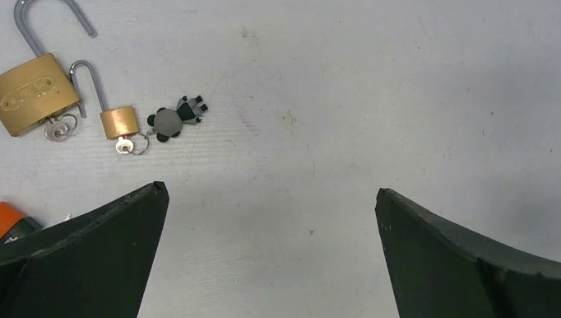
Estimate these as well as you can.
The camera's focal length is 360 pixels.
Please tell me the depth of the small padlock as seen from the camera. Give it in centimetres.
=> The camera is 33.5 cm from the small padlock.
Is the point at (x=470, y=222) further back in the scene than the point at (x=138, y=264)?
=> Yes
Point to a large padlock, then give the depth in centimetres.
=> (x=26, y=95), 31.4 cm
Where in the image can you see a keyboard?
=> I don't see the keyboard anywhere in the frame.
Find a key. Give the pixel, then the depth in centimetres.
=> (x=60, y=128), 32.6 cm
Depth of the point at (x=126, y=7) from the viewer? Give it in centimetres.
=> Approximately 34.9 cm.
